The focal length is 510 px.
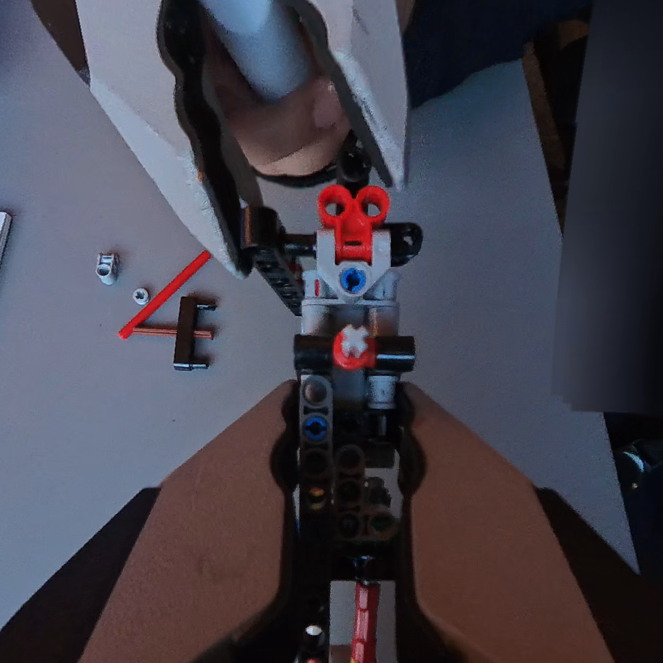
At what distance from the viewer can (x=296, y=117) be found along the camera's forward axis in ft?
0.65

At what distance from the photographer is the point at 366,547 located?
0.11 meters

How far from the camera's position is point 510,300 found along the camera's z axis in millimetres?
284

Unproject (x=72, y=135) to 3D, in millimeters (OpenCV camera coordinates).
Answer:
(-140, -101, 313)

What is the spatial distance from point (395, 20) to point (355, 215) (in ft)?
0.13

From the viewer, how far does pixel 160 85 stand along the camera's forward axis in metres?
0.13

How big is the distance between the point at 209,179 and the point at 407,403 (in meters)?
0.07

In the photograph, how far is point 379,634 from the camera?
213 mm

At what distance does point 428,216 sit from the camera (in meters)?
0.30

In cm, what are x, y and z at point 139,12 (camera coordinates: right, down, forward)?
(-4.5, -7.3, 14.2)

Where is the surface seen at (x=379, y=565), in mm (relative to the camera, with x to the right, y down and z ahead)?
(11, 54, 107)

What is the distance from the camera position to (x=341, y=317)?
118 millimetres

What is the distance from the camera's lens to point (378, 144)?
111mm

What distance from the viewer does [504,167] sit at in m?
0.32
